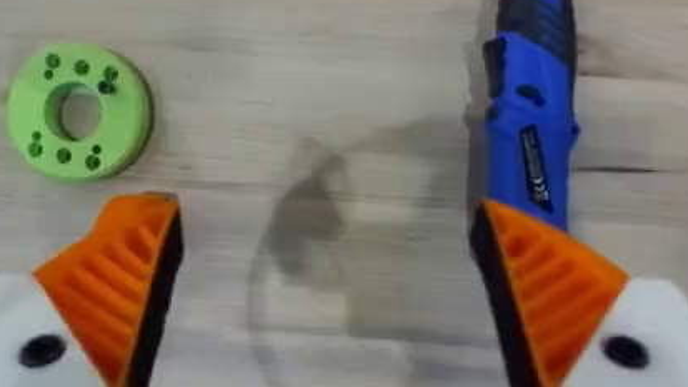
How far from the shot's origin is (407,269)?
400 millimetres

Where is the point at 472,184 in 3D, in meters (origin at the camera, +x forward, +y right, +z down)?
(0.398, 0.083, -0.006)

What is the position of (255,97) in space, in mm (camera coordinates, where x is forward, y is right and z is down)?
(398, -58, -63)

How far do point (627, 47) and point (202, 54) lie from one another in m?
0.27

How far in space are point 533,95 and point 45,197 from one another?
0.32 m

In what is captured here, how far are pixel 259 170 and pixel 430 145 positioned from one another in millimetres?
113

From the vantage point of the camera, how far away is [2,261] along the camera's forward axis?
15.90 inches

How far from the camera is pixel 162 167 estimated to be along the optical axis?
401 millimetres

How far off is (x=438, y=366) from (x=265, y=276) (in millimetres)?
128

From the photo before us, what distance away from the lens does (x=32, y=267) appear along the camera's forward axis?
0.40 meters

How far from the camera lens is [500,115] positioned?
363 mm

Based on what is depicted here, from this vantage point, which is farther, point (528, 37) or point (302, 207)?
point (302, 207)

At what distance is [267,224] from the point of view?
401mm

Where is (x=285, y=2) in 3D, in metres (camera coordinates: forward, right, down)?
(0.397, -0.038, -0.125)

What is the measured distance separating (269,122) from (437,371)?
196 millimetres

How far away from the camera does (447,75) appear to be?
0.40 metres

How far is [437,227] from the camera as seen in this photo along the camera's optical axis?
1.310ft

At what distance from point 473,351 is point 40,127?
0.31 metres

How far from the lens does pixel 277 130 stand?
39.9 centimetres

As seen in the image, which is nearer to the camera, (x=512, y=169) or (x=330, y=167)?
(x=512, y=169)
